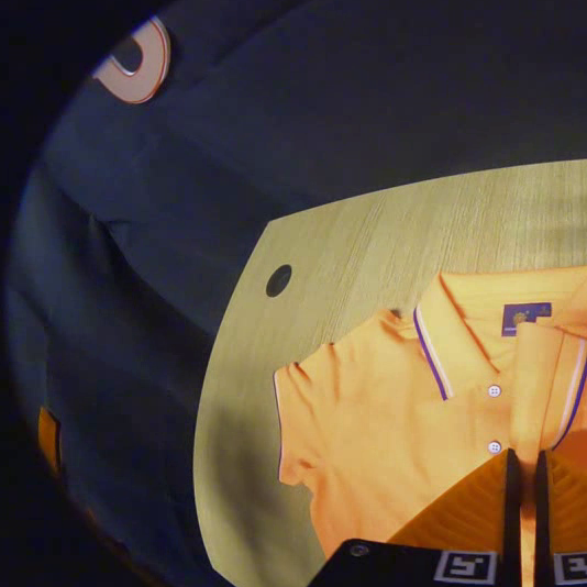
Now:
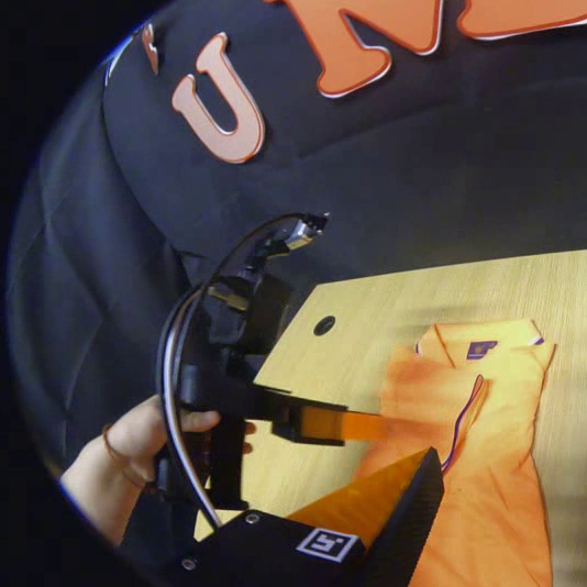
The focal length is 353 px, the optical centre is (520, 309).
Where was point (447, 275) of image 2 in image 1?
[447, 190]
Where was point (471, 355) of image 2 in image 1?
[508, 329]
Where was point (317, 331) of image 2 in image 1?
[270, 290]
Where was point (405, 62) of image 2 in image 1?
out of view
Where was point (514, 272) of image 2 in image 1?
[554, 183]
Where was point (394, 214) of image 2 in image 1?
[358, 108]
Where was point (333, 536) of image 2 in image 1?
on the gripper
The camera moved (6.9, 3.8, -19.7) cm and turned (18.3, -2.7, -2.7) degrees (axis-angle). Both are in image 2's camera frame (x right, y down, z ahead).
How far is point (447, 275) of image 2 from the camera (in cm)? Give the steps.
In image 1: (447, 190)
Lens distortion: too large to triangulate
Depth by eye ≈ 63.1 cm
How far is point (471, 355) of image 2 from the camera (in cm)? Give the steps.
In image 1: (508, 329)
Lens distortion: too large to triangulate
Depth by eye ≈ 46.6 cm
